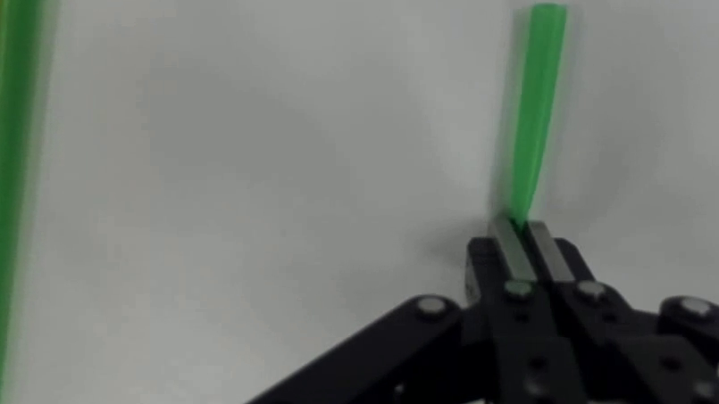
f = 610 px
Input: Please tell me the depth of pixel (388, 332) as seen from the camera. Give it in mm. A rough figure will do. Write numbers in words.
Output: One hundred twelve millimetres
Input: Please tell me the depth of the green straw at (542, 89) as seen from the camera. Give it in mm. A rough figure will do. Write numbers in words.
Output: One hundred forty-seven millimetres
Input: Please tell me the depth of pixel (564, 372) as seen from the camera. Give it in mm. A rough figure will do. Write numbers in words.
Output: Ninety-two millimetres
